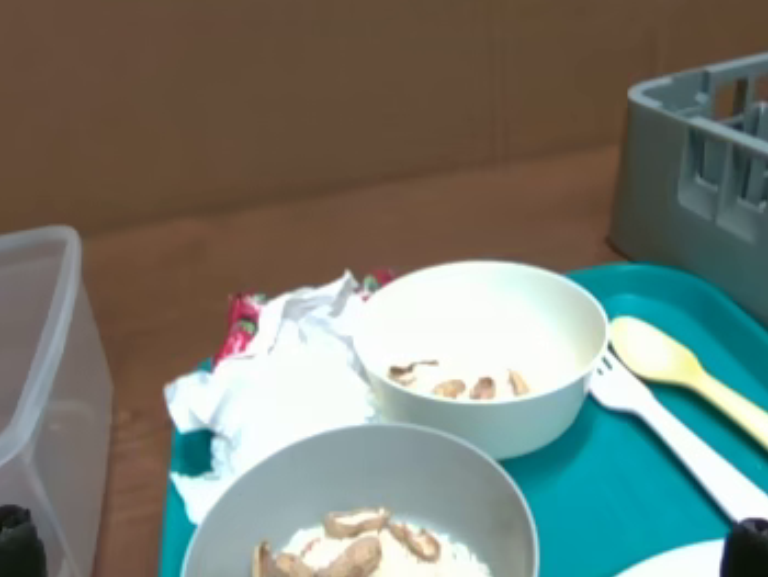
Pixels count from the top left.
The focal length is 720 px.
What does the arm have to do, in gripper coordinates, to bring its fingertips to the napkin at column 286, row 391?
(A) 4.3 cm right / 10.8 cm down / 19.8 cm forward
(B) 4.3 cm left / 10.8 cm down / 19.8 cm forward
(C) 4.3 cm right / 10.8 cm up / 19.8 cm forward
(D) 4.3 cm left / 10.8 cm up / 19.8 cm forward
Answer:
(B)
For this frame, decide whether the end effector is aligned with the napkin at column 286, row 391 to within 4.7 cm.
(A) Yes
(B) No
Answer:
(B)
